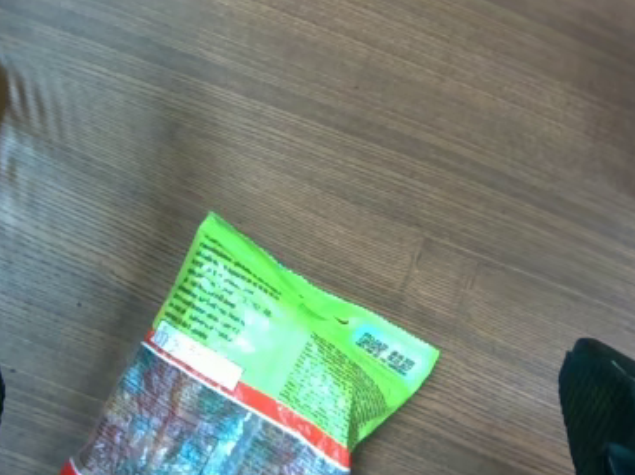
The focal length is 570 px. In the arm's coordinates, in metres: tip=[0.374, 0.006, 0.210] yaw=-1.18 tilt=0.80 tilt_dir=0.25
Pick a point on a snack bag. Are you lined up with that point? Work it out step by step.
Snack bag: at (273, 371)
Where the gripper would land if it went straight down: (223, 368)
Error right in the picture: about 0.024 m
Error up in the picture: about -0.001 m
Picture right, in the arm's axes = (cos(yaw), sin(yaw)) = (cos(-1.18), sin(-1.18)) = (0.381, -0.925)
Picture up, in the arm's axes = (-sin(yaw), cos(yaw)) = (0.925, 0.381)
Move = error right * picture right + error up * picture up = 0.024 * (0.381, -0.925) + (-0.001) * (0.925, 0.381) = (0.008, -0.023) m
Target = tip + move = (0.374, 0.006) + (0.008, -0.023) = (0.382, -0.017) m
Length of the move = sqrt(0.008^2 + (-0.023)^2) = 0.024 m
Lined up (within 0.02 m)? 0.024 >= 0.02, so no
